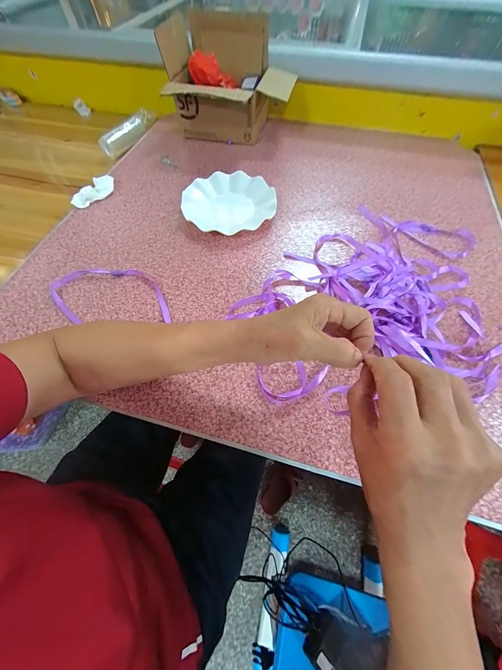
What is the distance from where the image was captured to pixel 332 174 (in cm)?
53.9

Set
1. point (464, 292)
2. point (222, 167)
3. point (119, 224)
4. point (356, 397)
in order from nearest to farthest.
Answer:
point (356, 397), point (464, 292), point (119, 224), point (222, 167)

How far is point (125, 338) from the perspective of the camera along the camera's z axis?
0.25 meters

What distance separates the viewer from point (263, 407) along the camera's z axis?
0.31 meters

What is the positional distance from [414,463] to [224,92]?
67.4 centimetres

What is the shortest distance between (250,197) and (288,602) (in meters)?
0.79

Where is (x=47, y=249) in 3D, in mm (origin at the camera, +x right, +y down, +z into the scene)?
(-376, -158, 438)

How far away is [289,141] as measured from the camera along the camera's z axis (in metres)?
0.60

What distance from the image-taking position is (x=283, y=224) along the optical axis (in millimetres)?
468

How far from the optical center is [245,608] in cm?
73.2

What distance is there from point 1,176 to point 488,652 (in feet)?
4.75

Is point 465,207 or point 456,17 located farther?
point 456,17

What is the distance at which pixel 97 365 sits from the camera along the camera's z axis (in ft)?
0.84

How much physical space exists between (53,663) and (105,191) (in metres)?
0.65

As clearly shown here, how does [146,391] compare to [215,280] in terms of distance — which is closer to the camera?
[146,391]

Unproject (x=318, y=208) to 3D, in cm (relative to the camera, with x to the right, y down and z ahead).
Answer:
(13.9, -26.0, 48.6)

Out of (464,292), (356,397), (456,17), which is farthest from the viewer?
(456,17)

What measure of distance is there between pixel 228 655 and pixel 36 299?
1.06m

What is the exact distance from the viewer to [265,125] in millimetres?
629

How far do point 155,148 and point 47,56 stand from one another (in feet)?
1.73

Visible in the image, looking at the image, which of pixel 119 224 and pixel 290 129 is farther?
pixel 290 129

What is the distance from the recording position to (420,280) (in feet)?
1.26

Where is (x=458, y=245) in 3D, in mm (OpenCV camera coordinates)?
(379, -163, 433)
